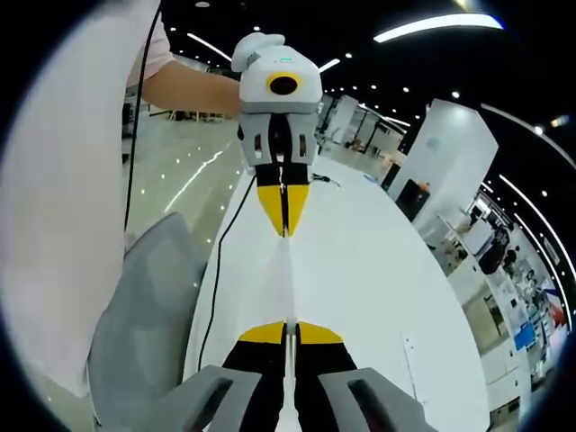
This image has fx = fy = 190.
<question>Which one is more in the foreground, the surface at column 195, row 317 or the surface at column 446, row 212? Answer in a sentence.</question>
<answer>Pretty sure it's the surface at column 195, row 317.</answer>
<question>Which one is more in the foreground, the surface at column 265, row 316 or the surface at column 169, row 217? Tell me briefly.</question>
<answer>The surface at column 169, row 217.</answer>
<question>Is distance camera to the surface at column 359, row 119 smaller than 210 centimeters?</question>
<answer>no</answer>
<question>Tell me the distance from the viewpoint to the surface at column 163, row 155. Use centimetres. Answer in a sentence.</question>
<answer>The depth is 278.9 centimeters.</answer>
<question>Guess how far the surface at column 301, row 264 is from the lens. Use centimetres. Tell me briefly.</question>
<answer>55.8 centimeters, roughly.</answer>
<question>How much is the distance from the surface at column 163, row 155 to the surface at column 359, row 119 (centimetres)? Tell me briefly.</question>
<answer>Straight line: 572.9 centimeters.</answer>
